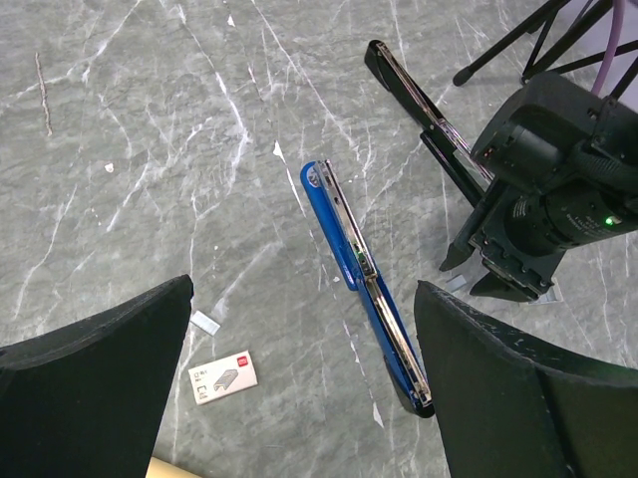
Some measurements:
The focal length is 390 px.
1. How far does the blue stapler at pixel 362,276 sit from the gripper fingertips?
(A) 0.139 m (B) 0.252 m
(B)
